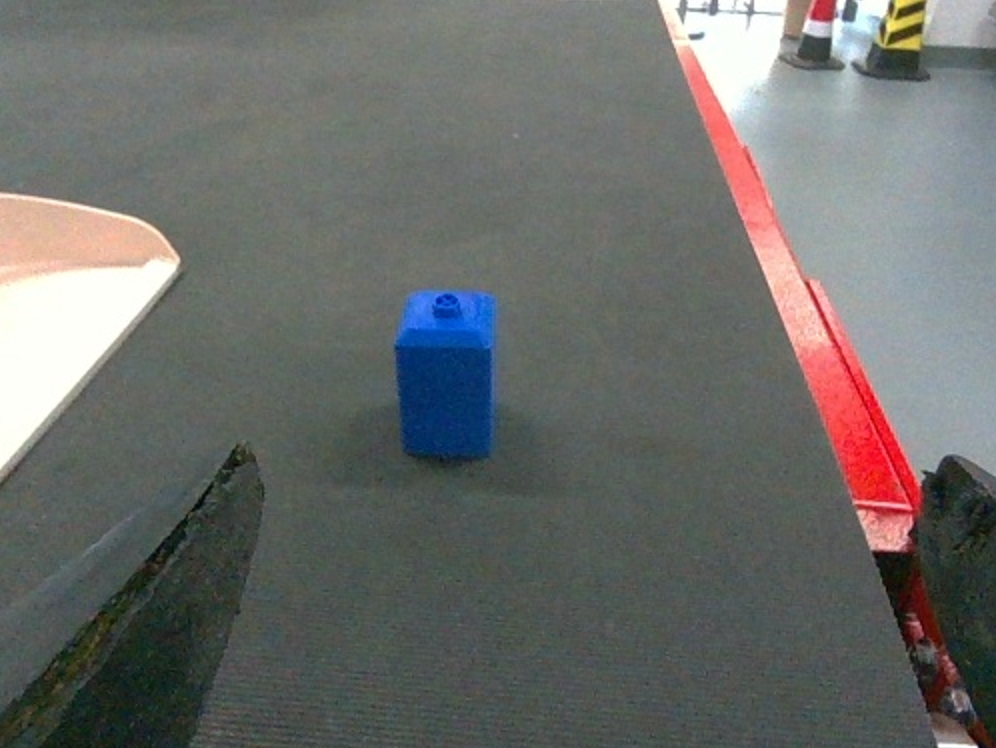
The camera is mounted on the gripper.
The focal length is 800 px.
Counting only the direction the gripper points, the red edge strip located at (883, 481) is ahead of the jaw tips by 23.0 cm.
Relative to the gripper, the red edge strip located at (883, 481) is on the right.
